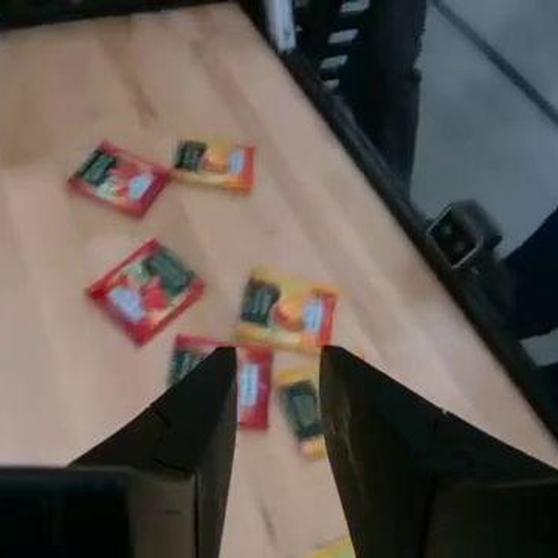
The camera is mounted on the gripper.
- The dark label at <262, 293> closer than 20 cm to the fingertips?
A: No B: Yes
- A
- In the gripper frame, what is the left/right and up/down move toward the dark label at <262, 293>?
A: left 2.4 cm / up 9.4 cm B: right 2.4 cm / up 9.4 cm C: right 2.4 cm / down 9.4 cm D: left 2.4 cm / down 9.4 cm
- C
